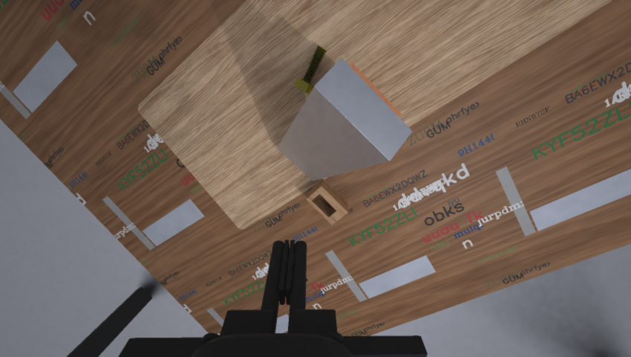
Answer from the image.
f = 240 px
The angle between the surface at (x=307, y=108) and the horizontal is 57 degrees.
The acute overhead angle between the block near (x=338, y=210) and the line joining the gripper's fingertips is 45 degrees.
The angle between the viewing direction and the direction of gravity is 20 degrees.
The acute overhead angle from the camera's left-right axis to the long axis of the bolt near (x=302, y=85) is 62 degrees.
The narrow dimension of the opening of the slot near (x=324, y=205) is 18mm.
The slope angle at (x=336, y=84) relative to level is 33 degrees.
